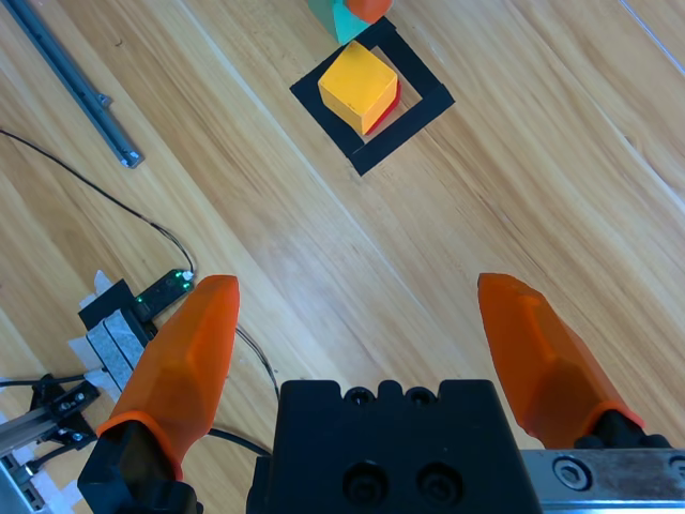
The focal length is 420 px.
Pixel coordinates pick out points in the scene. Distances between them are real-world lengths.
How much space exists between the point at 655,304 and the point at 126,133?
48.5cm

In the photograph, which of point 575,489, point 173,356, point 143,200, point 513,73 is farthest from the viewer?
point 143,200

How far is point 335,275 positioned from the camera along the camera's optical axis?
36.8 centimetres

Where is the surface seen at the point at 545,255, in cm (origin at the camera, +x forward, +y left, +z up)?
(35.0, -17.0, 0.9)

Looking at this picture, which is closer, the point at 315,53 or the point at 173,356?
the point at 173,356

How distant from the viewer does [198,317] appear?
10.8 cm

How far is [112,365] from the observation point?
14.41 inches

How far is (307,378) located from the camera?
37.7 cm

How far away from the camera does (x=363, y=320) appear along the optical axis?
14.40 inches

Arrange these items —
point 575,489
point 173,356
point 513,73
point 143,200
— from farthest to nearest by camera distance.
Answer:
point 143,200 > point 513,73 > point 173,356 > point 575,489

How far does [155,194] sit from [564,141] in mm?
360

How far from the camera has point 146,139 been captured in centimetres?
38.3

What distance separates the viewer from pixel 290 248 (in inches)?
14.61

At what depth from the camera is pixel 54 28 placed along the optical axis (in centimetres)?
39.0

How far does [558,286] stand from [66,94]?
18.73 inches

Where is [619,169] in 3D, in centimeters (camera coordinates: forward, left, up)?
(34.4, -22.9, 8.0)

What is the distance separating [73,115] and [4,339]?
0.734 ft

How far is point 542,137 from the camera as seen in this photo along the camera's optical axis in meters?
0.350

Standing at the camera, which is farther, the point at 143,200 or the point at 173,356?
the point at 143,200

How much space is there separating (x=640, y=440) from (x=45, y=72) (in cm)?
50.7

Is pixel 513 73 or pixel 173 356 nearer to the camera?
pixel 173 356

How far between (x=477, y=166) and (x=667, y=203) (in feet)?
0.512

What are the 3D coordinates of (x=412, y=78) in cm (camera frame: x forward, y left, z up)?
(36.0, -6.1, 16.1)
